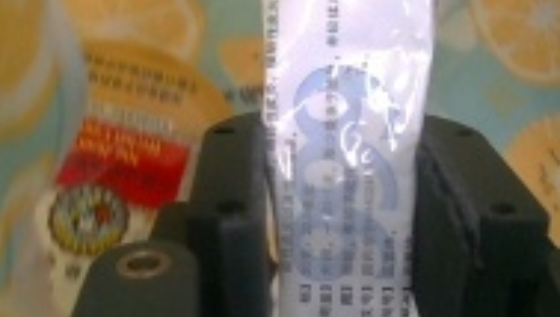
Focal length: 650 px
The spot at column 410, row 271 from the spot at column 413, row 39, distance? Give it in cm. 3.3 centimetres
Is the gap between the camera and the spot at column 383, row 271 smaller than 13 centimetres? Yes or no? yes
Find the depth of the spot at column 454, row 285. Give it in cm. 8.3 centimetres
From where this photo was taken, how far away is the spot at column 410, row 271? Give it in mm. 93 millimetres
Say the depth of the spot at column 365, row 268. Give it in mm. 90 millimetres
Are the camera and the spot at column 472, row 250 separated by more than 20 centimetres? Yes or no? no
